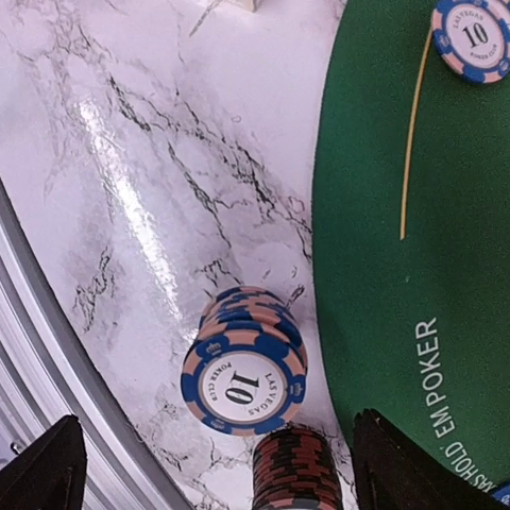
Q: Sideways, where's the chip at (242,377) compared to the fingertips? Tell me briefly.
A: About 0.7 centimeters right, I think.
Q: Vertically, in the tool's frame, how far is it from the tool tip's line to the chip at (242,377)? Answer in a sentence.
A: I'd say 0.5 centimeters up.
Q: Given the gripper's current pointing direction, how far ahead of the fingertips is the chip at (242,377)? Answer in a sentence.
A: The chip at (242,377) is 1.9 centimeters ahead.
